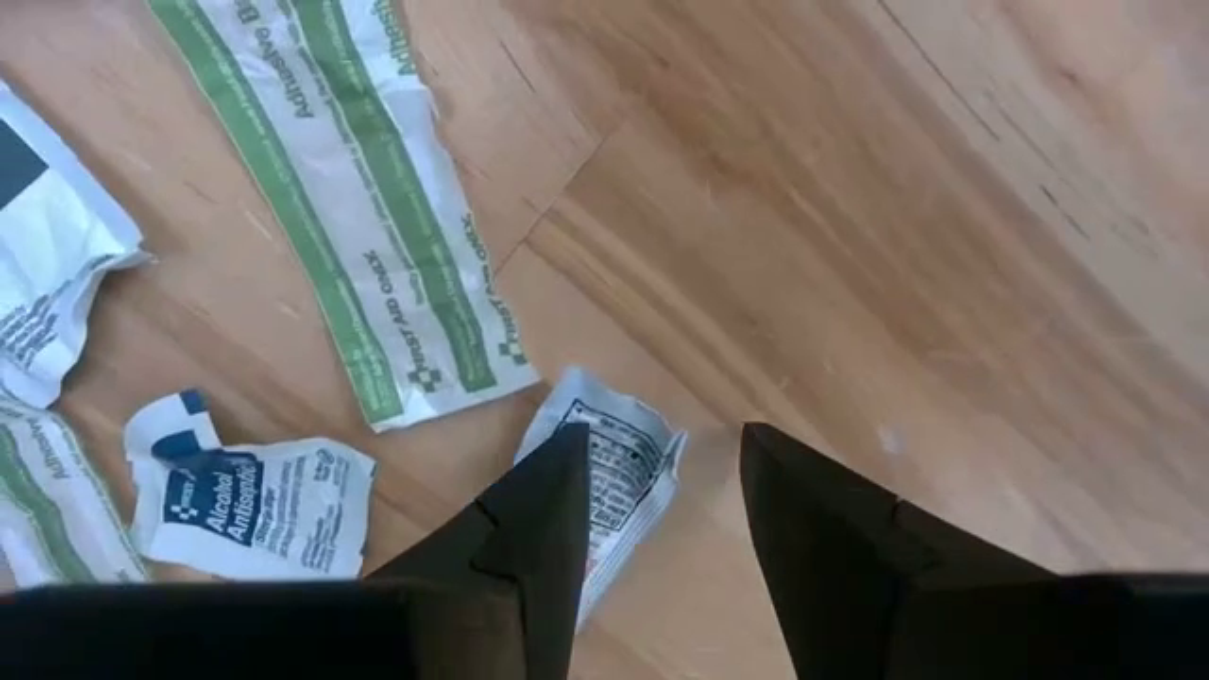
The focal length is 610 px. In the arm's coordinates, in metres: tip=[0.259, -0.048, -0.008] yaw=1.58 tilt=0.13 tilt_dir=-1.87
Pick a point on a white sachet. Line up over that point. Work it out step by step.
White sachet: at (609, 471)
Going straight down, the gripper lands at: (677, 432)
Error right in the picture ≈ -0.012 m
Error up in the picture ≈ -0.008 m
Picture right, in the arm's axes = (cos(yaw), sin(yaw)) = (cos(1.58), sin(1.58)) = (-0.009, 1.000)
Picture up, in the arm's axes = (-sin(yaw), cos(yaw)) = (-1.000, -0.009)
Move = error right × picture right + error up × picture up = -0.012 × (-0.009, 1.000) + (-0.008) × (-1.000, -0.009) = (0.008, -0.012) m
Goal = tip + move = (0.259, -0.048) + (0.008, -0.012) = (0.267, -0.060) m
Distance to move = √(0.008² + (-0.012)²) = 0.014 m
Lined up already (within 0.02 m)? 0.014 < 0.02, so yes
